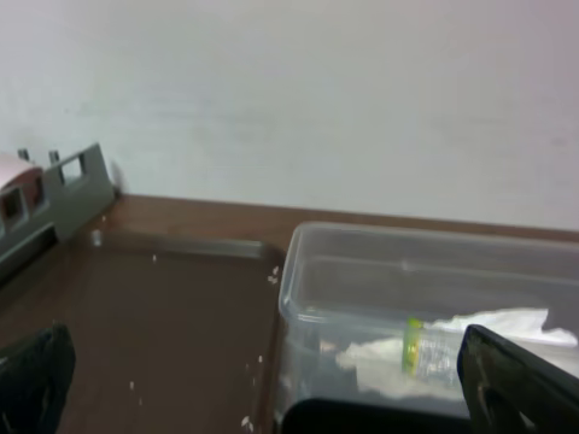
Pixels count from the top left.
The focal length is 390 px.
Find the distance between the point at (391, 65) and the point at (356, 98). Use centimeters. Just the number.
6
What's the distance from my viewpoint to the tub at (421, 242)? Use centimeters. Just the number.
35
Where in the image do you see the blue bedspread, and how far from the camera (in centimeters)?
no blue bedspread visible
